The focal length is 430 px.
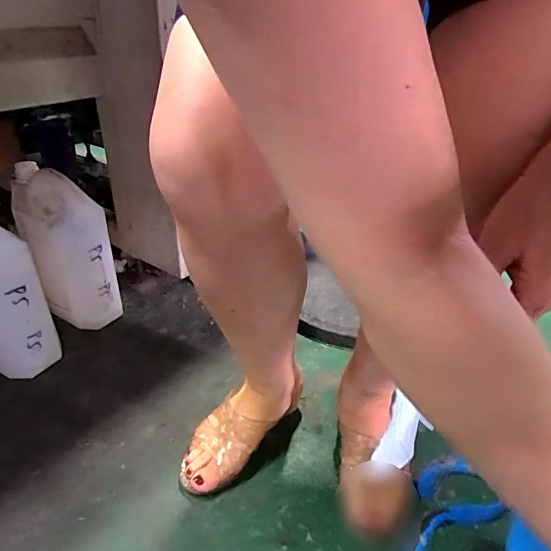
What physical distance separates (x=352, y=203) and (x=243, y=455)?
0.46 m

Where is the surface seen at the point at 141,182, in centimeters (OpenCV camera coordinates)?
(-27.1, -18.1, 84.7)

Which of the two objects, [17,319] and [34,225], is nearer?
[17,319]

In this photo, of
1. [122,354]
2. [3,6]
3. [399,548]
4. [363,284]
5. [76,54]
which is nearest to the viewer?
[363,284]

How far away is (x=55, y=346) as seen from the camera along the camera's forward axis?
2.395 feet

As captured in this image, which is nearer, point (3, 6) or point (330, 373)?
point (3, 6)

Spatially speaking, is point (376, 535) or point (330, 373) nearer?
point (376, 535)

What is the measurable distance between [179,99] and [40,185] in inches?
22.01

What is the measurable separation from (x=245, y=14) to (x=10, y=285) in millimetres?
611

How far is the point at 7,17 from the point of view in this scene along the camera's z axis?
1.988 feet

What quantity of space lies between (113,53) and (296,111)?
2.169 feet

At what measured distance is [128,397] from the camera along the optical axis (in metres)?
0.69

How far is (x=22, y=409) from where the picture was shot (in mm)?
673

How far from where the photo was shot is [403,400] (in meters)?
0.37

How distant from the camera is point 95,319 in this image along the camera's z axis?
824 millimetres

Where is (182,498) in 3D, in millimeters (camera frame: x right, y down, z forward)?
(-125, 296, 537)

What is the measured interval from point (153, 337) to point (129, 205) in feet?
0.92

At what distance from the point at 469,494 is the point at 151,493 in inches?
16.58

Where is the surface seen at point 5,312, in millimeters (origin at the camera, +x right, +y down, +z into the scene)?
(-418, 59, 620)

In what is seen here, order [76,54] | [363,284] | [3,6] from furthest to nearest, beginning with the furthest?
1. [76,54]
2. [3,6]
3. [363,284]

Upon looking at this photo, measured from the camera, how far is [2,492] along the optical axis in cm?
54.6

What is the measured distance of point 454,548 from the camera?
515 millimetres

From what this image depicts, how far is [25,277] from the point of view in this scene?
0.64 metres
